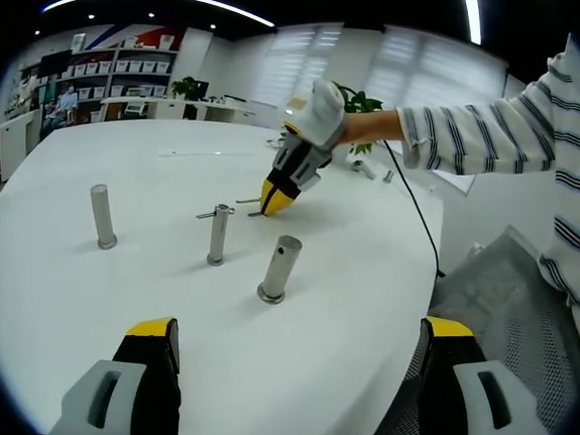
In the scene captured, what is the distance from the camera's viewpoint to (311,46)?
2.709 m

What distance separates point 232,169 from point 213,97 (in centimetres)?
373.1

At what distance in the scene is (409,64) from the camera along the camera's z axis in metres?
1.834

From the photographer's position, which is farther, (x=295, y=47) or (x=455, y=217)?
(x=295, y=47)

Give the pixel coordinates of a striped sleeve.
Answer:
(483, 133)

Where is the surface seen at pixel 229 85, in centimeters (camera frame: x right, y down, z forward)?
(-141.5, -307.9, 414.2)

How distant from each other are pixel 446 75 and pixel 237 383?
295.4 cm

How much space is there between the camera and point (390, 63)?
1.986 m

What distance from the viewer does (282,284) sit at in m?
0.182

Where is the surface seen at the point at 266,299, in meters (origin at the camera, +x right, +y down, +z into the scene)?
(-0.022, 0.075, 0.186)

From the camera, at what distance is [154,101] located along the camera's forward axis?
6.767 feet

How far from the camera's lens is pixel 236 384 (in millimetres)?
111

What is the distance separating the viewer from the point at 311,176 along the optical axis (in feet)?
0.929

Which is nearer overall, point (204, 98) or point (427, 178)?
point (427, 178)

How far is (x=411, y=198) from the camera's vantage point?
3.013ft

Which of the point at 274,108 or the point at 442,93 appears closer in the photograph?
the point at 442,93

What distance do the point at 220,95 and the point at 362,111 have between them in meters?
4.802

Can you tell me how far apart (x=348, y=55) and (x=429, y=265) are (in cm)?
319.5
